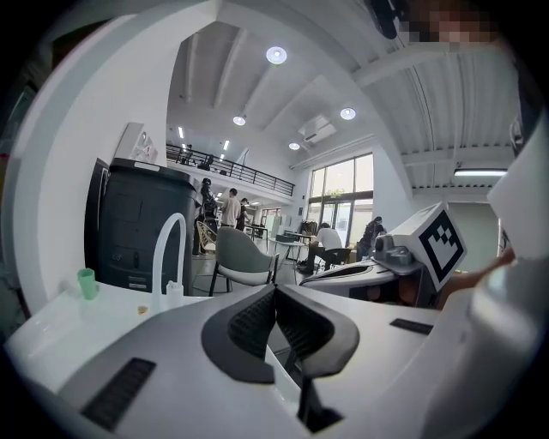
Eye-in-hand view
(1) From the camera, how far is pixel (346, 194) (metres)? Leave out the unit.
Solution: 4.889
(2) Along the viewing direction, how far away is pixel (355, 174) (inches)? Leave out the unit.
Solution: 180.0
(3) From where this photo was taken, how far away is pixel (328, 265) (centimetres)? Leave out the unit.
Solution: 237.6
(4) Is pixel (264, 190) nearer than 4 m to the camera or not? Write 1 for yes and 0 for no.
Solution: 0
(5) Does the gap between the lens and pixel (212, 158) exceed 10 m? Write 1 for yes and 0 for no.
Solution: 0
